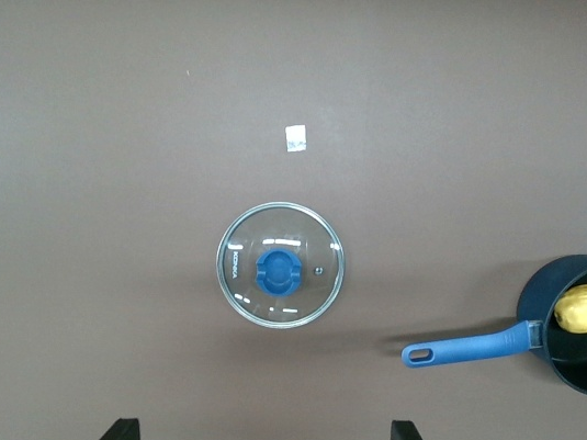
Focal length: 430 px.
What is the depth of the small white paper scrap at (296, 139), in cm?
54.6
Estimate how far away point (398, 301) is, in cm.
58.0
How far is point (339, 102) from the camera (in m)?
0.537
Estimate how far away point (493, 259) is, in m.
0.565
